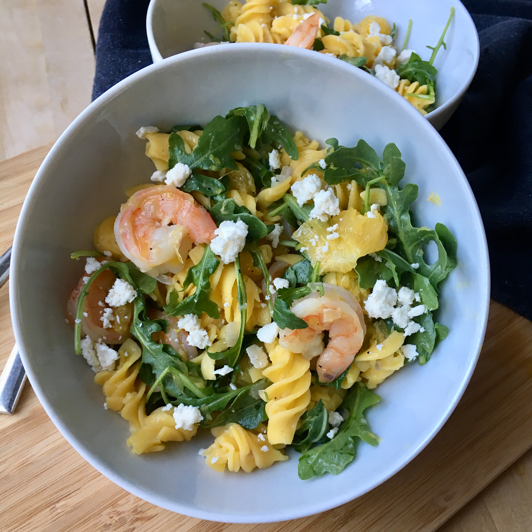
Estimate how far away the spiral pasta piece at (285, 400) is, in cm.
24.1
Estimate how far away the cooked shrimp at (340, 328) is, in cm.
23.9
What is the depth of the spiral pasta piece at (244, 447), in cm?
24.4
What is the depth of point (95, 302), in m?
0.254
